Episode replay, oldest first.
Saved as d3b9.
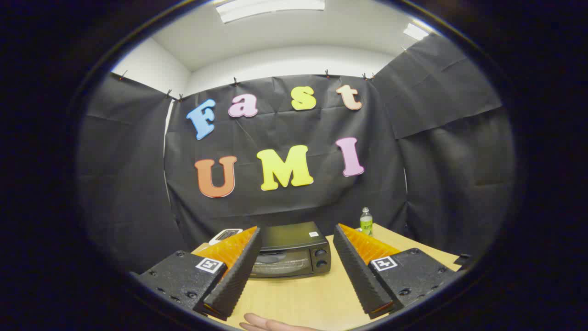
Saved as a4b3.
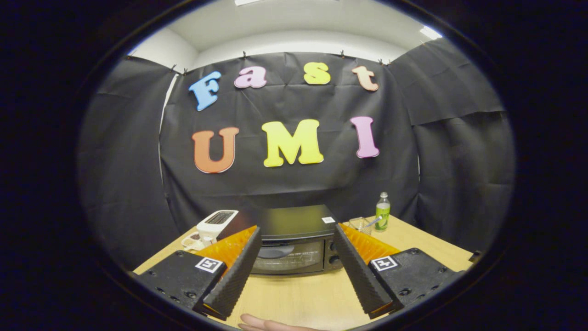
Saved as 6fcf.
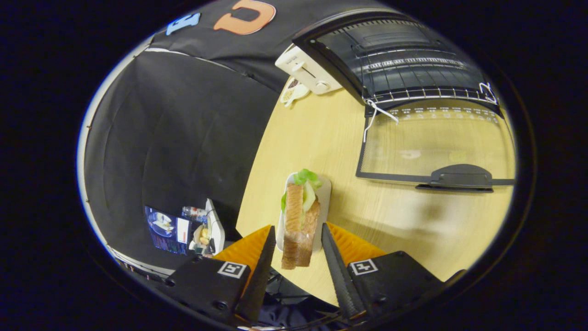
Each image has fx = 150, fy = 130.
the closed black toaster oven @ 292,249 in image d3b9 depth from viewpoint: 385 mm.
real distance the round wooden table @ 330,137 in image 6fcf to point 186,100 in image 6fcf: 747 mm.
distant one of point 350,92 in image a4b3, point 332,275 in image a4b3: Point 350,92 in image a4b3.
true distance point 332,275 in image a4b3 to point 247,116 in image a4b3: 978 mm.
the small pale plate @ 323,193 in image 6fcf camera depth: 217 mm.
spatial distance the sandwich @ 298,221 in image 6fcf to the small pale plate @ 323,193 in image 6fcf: 89 mm.
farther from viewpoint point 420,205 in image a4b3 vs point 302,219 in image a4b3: Point 420,205 in image a4b3.
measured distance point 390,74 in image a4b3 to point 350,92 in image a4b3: 592 mm.
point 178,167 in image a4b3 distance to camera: 704 mm.
